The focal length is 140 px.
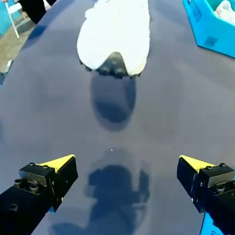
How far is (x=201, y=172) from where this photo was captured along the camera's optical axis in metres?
0.069

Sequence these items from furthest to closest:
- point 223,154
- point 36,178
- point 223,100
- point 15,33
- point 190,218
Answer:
point 15,33, point 223,100, point 223,154, point 190,218, point 36,178

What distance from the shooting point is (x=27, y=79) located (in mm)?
362

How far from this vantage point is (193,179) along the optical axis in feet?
0.254

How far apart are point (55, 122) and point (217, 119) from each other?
41.9cm

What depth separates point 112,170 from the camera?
29.4 centimetres

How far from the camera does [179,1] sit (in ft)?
1.615

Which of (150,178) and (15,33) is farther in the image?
(15,33)

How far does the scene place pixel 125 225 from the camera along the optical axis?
256 mm

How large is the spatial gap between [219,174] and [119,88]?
0.312 meters

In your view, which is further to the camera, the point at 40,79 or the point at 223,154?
the point at 40,79

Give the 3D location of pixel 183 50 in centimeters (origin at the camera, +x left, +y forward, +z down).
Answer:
(-21.0, 38.6, -21.2)

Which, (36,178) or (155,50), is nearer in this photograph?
(36,178)

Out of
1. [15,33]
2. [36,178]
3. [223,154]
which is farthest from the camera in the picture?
[15,33]

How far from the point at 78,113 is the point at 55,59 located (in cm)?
19.4

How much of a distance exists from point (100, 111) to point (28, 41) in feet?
1.345

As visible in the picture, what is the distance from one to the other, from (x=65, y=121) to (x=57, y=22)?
40.6 centimetres

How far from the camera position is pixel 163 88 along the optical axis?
1.138 feet

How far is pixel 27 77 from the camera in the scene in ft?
1.195

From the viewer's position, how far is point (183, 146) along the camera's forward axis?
30.5cm

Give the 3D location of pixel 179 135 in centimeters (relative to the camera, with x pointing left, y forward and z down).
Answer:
(-14.5, 31.2, 4.4)

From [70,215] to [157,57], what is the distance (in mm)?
477

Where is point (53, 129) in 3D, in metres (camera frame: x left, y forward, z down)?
(0.153, 0.321, 0.031)
